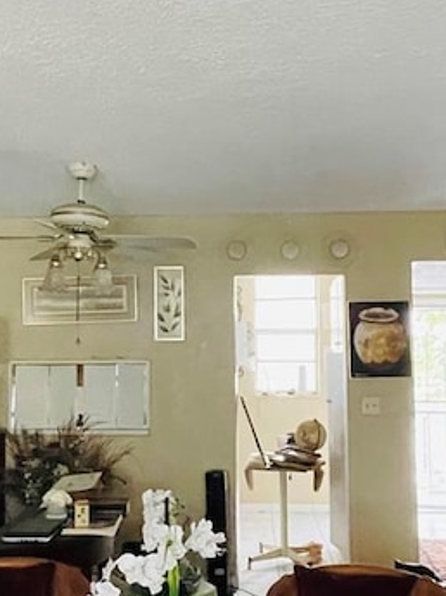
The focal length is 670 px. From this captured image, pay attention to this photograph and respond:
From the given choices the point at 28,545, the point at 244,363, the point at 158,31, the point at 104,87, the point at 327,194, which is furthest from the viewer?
the point at 244,363

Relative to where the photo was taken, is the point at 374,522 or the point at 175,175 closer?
the point at 175,175

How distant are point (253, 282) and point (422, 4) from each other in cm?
542

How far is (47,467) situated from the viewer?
14.9ft

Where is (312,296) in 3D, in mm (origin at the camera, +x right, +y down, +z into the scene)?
(999, -8, 7648)

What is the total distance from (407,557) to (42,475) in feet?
8.51

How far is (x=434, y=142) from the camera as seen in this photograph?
10.9 feet

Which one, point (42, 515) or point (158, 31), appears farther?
point (42, 515)

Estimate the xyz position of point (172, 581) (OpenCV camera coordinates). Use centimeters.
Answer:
(-18, 100, 234)

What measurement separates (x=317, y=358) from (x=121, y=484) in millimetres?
3301

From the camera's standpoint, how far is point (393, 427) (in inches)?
189

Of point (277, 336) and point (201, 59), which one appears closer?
point (201, 59)

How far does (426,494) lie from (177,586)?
598 centimetres

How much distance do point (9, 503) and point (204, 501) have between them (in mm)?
1345

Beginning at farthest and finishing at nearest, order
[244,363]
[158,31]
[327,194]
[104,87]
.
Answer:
[244,363], [327,194], [104,87], [158,31]

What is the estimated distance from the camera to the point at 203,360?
16.1 feet

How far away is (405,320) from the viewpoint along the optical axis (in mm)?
4851

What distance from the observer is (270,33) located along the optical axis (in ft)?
7.04

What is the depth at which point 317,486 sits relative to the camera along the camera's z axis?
5.83 meters

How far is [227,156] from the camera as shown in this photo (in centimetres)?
350

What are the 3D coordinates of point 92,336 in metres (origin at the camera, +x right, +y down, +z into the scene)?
(-0.97, 0.29, 4.95)

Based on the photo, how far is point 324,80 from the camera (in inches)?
99.8

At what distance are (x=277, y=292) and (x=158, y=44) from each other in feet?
18.5
